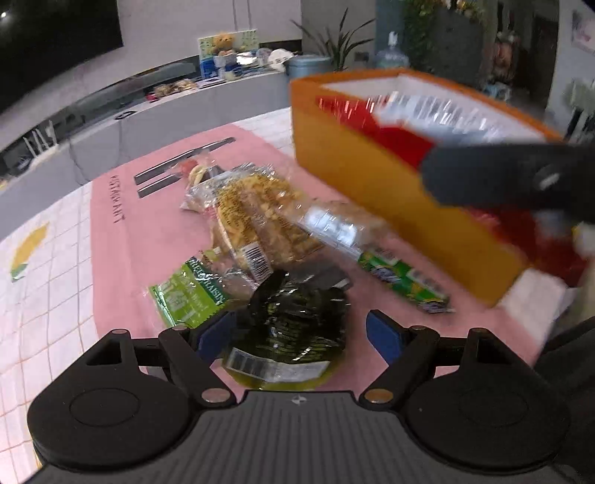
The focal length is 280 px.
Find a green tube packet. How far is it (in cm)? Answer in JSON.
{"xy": [404, 279], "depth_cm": 19.7}
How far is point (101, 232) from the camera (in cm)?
28.2
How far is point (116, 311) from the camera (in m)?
0.203
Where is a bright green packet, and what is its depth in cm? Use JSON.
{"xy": [190, 293], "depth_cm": 17.9}
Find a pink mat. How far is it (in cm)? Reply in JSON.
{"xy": [122, 238], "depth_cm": 27.0}
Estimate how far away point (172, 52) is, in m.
1.167
